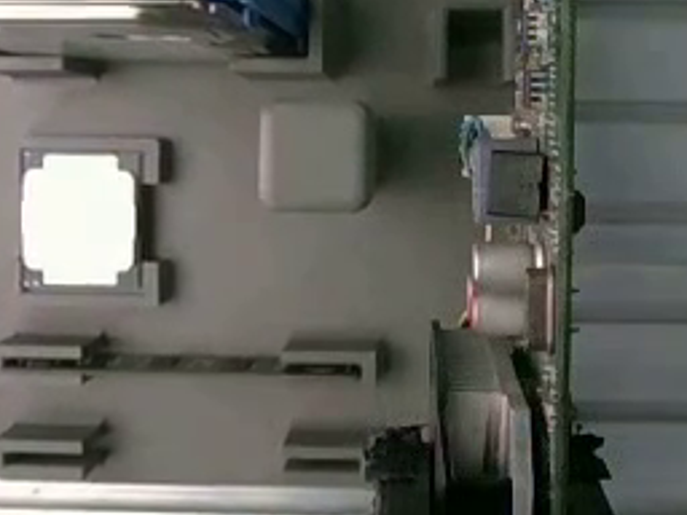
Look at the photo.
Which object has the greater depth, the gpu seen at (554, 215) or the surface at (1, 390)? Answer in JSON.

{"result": "surface at (1, 390)"}

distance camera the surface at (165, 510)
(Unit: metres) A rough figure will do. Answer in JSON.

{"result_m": 0.45}

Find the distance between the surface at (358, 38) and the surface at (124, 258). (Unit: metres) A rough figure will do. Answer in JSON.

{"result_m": 0.12}

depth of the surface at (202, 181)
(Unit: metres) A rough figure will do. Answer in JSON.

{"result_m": 0.42}

